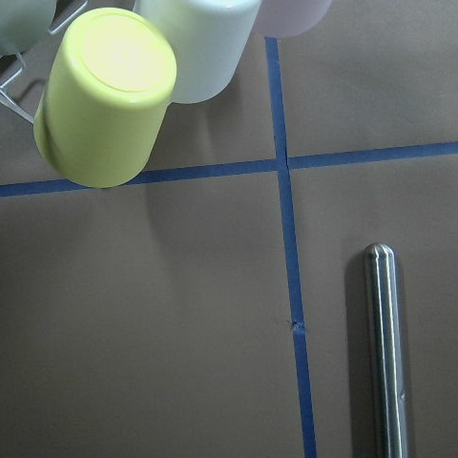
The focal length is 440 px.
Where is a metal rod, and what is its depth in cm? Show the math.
Location: (381, 266)
Endpoints: (375, 352), (403, 349)
Apparent span = √((403 - 375)² + (352 - 349)²) = 28 px
Real span ≈ 2.3 cm
Depth = focal length · real span / apparent span = 440 · 2.3 / 28 = 36.1 cm
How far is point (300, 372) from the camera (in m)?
0.363
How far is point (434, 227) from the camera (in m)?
0.363
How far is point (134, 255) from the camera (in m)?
0.364
